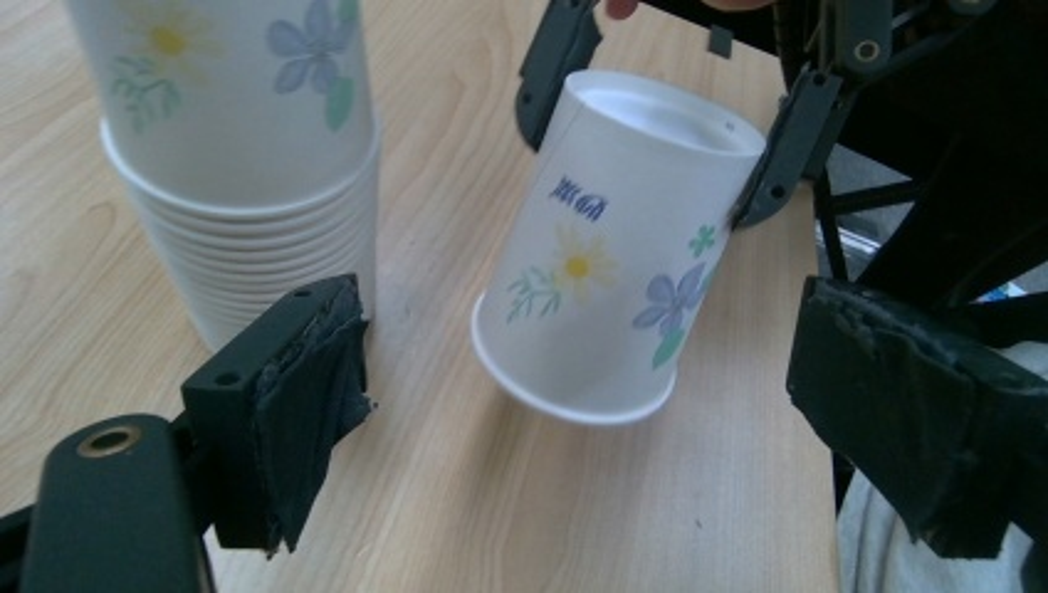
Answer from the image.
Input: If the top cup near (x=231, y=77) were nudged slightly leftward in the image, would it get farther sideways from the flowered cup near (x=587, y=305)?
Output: yes
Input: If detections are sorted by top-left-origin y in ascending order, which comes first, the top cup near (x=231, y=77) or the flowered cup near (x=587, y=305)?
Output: the top cup
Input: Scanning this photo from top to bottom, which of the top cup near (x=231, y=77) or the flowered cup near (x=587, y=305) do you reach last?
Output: the flowered cup
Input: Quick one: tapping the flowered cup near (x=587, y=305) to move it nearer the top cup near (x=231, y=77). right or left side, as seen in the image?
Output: right
